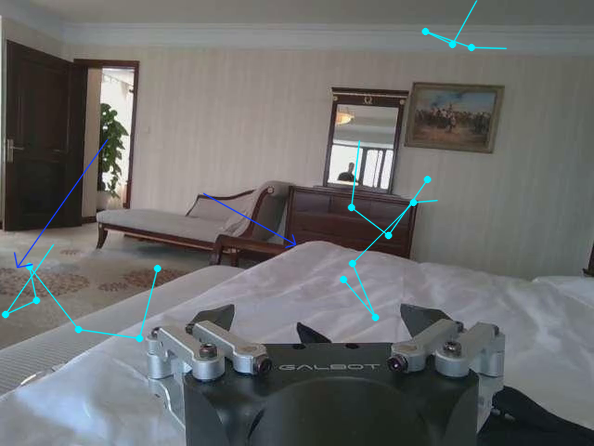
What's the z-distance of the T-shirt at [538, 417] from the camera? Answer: 48 cm
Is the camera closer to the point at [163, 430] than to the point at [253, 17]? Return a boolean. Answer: true
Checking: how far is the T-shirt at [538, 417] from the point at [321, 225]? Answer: 281 cm
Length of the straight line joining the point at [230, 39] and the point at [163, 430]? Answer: 409 cm
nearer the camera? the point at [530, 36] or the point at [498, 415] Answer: the point at [498, 415]
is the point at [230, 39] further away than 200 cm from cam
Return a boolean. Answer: true
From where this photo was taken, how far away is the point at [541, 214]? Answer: 324 cm
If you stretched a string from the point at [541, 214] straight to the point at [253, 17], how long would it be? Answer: 324 cm
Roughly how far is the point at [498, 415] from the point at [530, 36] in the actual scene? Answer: 368 cm
